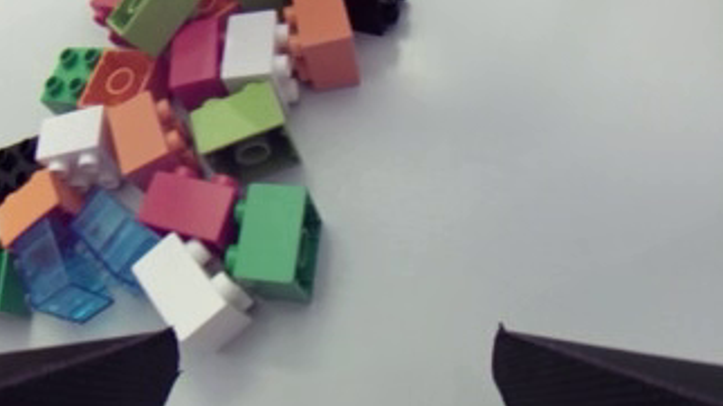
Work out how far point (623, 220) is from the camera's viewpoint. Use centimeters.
18
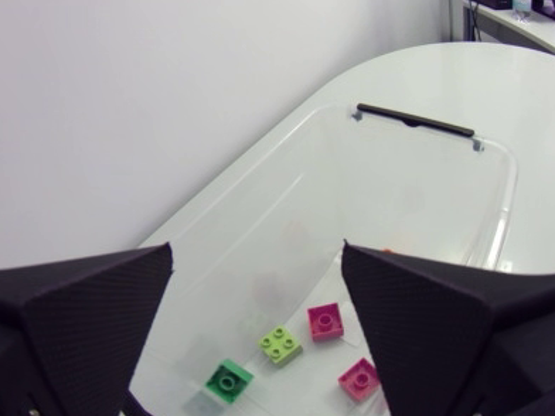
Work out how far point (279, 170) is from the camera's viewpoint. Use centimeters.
27
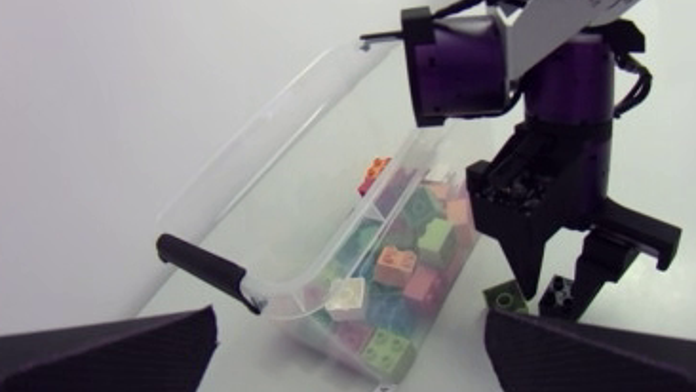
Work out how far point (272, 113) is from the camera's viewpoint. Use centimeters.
39
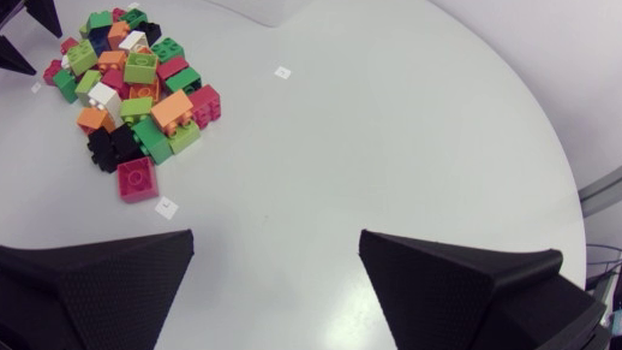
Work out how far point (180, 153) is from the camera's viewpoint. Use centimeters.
24
